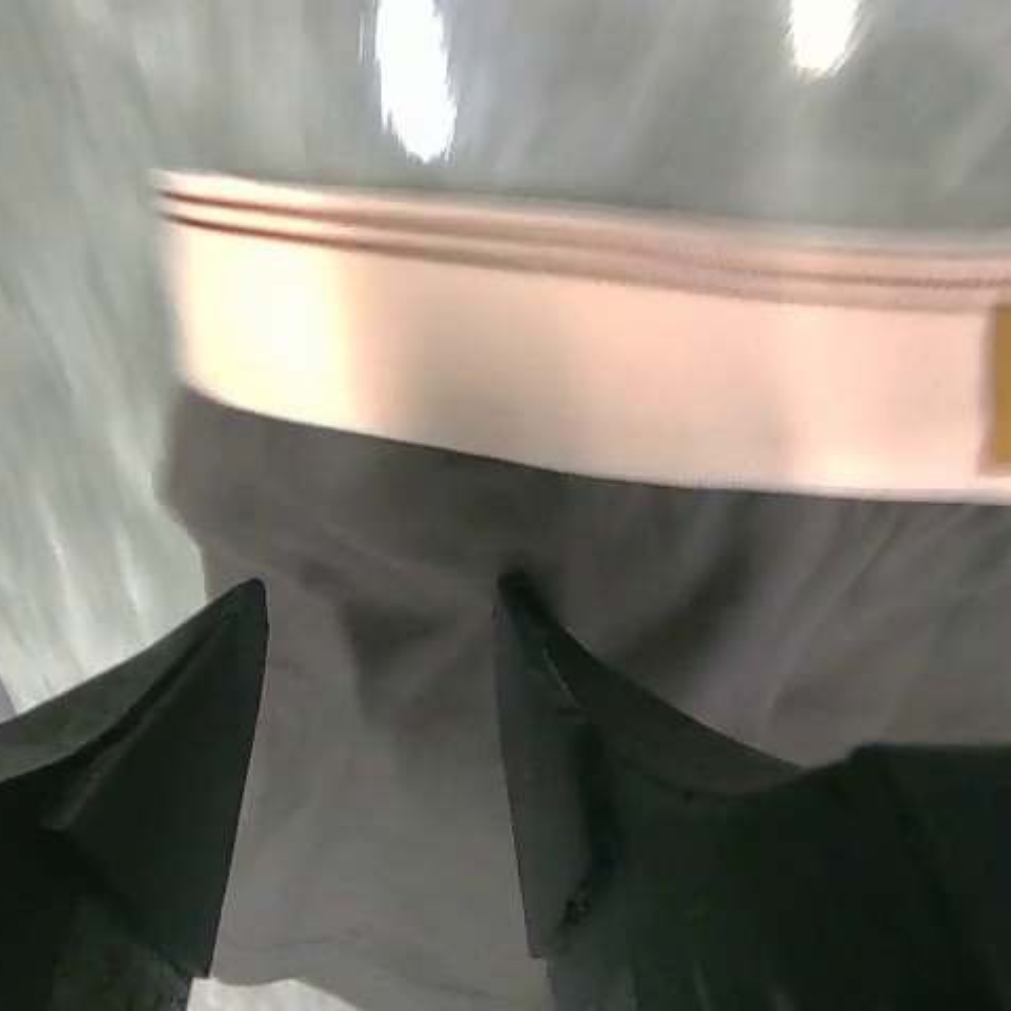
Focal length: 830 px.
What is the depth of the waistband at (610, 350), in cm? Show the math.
True span ≈ 4.3 cm
Edge pixels: (601, 475), (620, 212)
Apparent span = √((620 - 601)² + (475 - 212)²) = 264 px
Depth = focal length × true span / apparent span = 830 × 4.3 / 264 = 13.5 cm
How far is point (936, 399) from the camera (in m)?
0.12
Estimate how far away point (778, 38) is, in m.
0.12
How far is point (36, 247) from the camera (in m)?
0.16
